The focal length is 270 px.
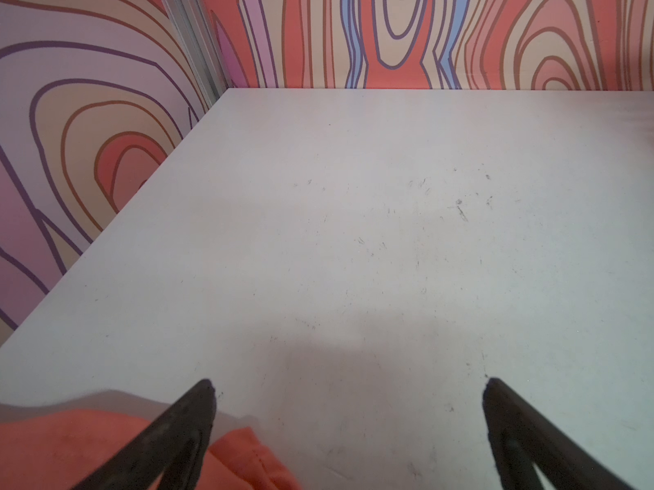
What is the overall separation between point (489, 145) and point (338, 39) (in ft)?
0.81

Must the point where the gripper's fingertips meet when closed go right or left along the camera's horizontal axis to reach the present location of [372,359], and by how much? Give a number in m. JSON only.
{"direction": "right", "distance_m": 0.021}

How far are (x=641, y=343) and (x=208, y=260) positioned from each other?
287mm

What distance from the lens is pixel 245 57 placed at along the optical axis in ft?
1.37

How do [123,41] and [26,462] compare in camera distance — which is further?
[123,41]

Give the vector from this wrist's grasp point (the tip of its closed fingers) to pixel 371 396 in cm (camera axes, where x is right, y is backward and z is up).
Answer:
(1.8, -5.6, -2.8)

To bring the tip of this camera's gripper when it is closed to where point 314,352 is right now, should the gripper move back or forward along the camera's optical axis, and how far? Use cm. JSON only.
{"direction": "forward", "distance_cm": 7.4}

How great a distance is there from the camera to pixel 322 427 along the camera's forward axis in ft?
0.48

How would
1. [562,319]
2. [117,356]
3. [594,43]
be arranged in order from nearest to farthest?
1. [562,319]
2. [117,356]
3. [594,43]

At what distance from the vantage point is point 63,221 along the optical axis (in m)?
0.27

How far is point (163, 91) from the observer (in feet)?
1.18

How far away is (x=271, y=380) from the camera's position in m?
0.16

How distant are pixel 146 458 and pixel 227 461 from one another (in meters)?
0.08

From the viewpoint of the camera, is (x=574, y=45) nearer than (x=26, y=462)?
No

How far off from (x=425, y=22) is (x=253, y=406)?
1.381ft

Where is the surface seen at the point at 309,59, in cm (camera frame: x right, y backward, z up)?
(-2.4, -39.7, 25.1)

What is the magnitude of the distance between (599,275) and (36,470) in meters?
0.33

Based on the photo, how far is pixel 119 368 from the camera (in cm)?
18.2

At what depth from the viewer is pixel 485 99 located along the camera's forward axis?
317mm

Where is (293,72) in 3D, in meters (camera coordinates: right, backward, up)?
(-0.048, -0.414, 0.242)

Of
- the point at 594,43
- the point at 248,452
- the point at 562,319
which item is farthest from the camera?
the point at 594,43

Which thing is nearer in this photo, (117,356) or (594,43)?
(117,356)

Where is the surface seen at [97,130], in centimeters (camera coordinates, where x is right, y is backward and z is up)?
(-22.5, -29.0, 10.6)

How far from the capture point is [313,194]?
9.97 inches

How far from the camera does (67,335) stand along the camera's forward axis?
0.660 feet

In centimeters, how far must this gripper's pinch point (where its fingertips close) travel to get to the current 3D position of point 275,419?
7.6

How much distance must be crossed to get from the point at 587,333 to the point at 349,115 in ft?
0.96
